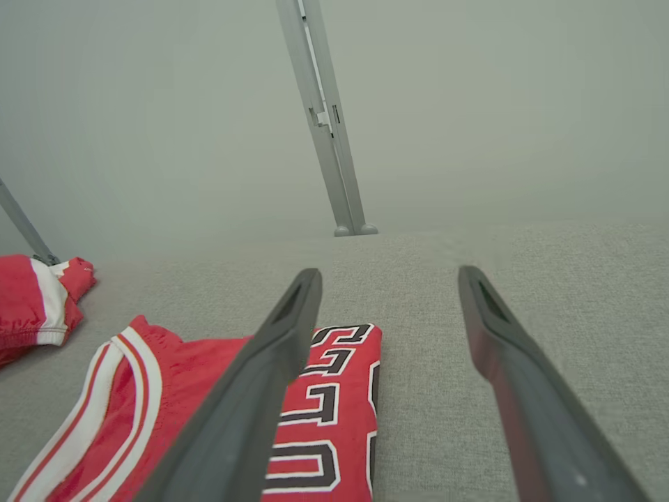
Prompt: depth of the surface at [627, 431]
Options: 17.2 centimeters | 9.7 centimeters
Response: 17.2 centimeters

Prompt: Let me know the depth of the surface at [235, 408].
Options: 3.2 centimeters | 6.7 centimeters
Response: 6.7 centimeters

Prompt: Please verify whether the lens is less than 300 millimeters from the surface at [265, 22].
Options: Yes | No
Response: No

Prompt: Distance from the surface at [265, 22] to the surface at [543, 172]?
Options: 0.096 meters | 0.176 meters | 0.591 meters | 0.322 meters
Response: 0.591 meters

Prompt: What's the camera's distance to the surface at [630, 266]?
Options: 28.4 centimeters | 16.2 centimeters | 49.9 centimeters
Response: 28.4 centimeters

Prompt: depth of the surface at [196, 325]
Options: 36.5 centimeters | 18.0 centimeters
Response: 36.5 centimeters

